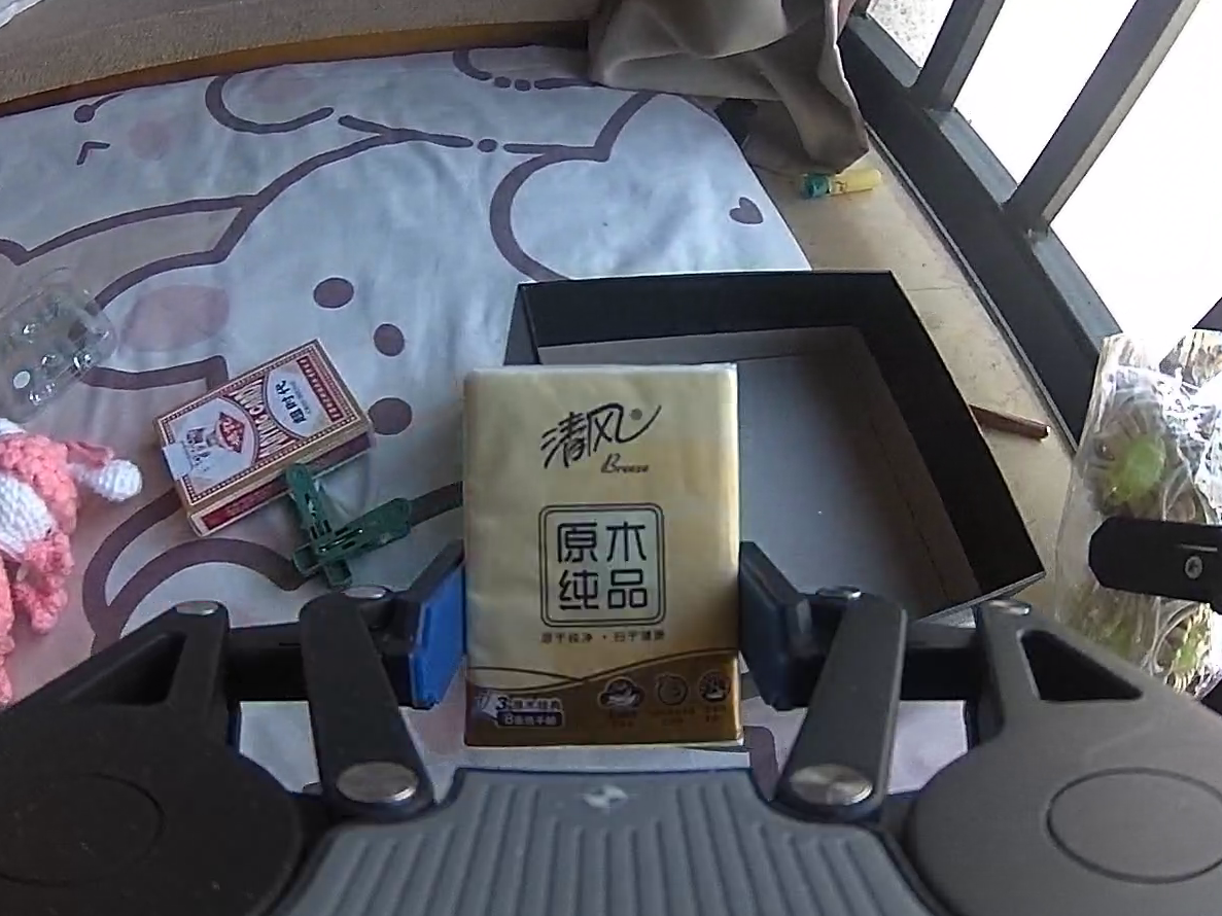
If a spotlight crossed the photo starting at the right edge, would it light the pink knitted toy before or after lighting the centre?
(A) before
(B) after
(B)

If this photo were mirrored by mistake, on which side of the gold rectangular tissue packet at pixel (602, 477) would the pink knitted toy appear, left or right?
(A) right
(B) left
(A)

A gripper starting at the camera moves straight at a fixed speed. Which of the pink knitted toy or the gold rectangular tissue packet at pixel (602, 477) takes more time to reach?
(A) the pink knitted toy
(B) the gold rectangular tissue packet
(A)

